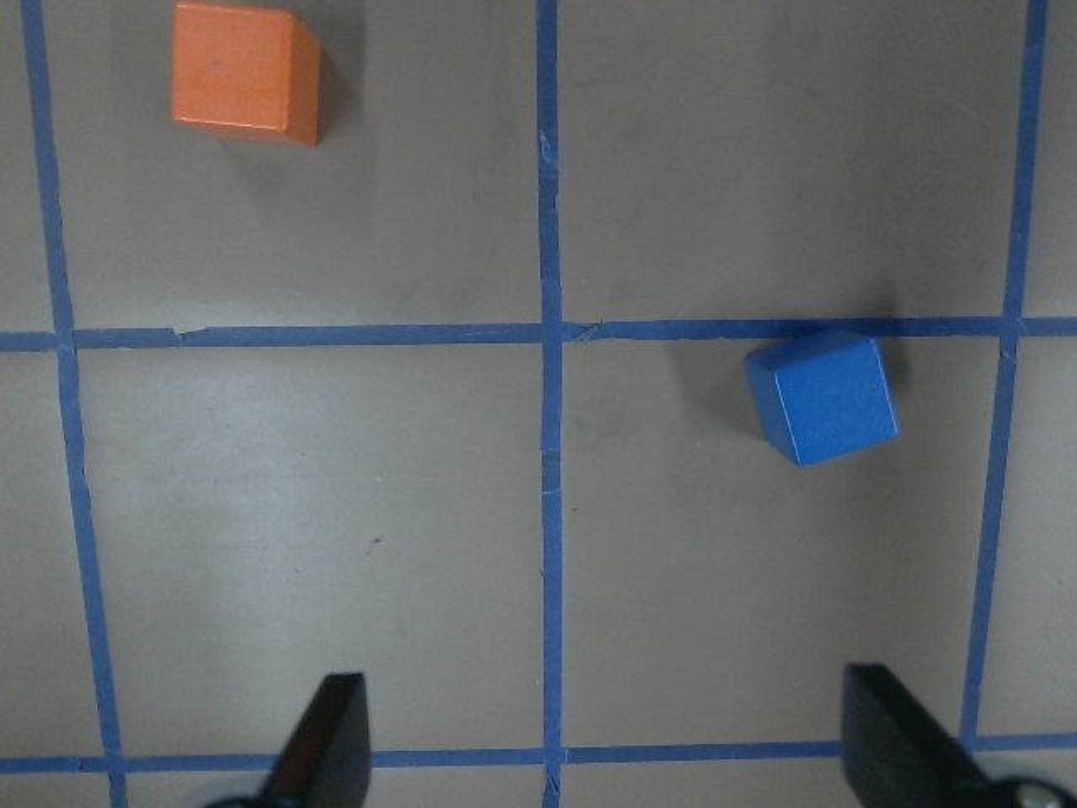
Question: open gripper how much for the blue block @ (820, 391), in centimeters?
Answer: Close to 6.3 centimeters.

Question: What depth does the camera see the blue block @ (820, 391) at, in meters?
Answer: It's roughly 0.352 meters from the lens.

